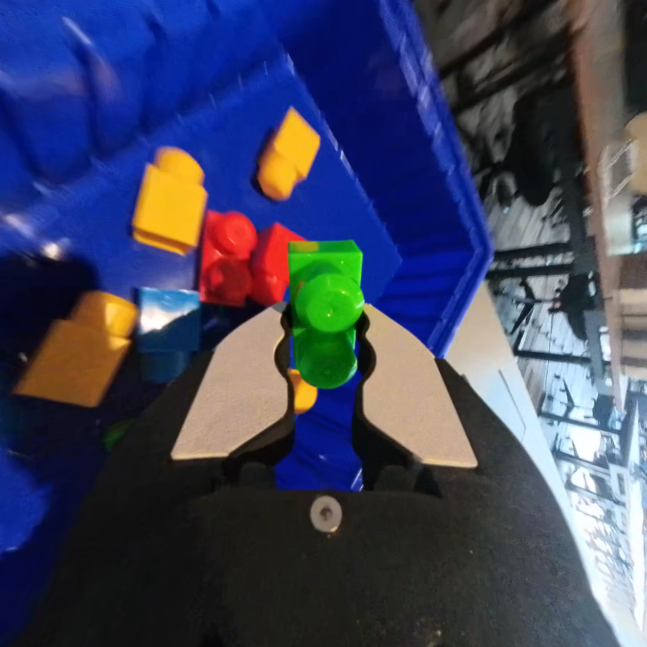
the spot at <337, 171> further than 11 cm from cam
yes
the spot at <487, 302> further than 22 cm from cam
yes
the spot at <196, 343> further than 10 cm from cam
yes
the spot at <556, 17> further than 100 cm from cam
yes
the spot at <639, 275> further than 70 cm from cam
yes
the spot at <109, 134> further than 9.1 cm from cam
yes
